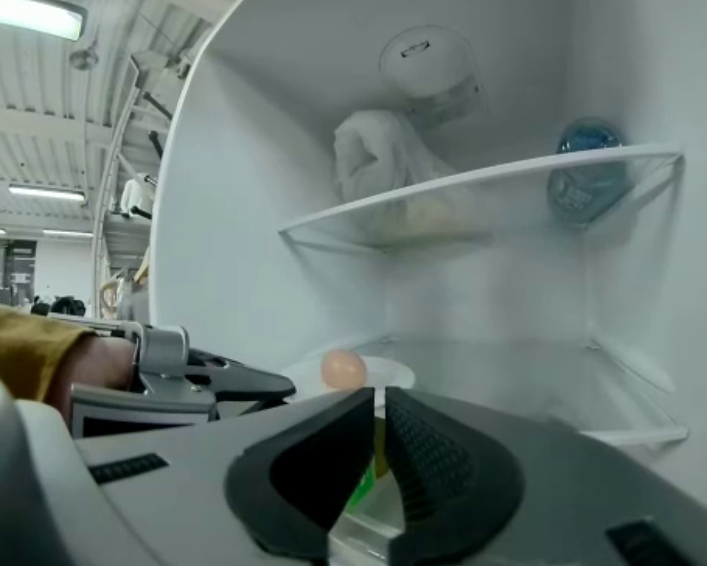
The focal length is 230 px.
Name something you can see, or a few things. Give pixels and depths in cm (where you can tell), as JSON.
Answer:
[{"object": "plate", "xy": [389, 375]}, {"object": "glass shelf", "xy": [502, 184]}, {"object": "pale bag", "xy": [386, 168], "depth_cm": 33.3}, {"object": "egg", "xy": [344, 369]}, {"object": "bottle", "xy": [586, 181], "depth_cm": 15.6}]

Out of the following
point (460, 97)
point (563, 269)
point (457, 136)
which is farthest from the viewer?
point (457, 136)

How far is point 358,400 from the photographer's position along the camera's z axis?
0.320 feet

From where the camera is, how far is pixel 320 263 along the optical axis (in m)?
0.364

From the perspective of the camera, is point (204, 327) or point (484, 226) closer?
point (204, 327)

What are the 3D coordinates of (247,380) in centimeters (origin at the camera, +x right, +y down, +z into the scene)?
(-7.8, 7.1, 16.1)

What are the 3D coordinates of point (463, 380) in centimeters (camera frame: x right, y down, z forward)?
(21.4, 19.4, 41.4)

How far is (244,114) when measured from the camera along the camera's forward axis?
0.844ft

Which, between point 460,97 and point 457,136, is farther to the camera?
point 457,136

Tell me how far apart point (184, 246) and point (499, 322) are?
1.594 feet

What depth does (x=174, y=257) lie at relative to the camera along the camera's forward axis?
0.205 m

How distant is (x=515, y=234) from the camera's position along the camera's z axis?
0.367 metres

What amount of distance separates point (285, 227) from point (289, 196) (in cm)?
5.6

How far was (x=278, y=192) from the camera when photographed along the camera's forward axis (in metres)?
0.304

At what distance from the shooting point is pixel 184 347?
0.395ft

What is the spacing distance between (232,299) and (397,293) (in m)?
0.345

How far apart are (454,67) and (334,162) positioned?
24.6 cm

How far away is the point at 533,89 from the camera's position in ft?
0.758
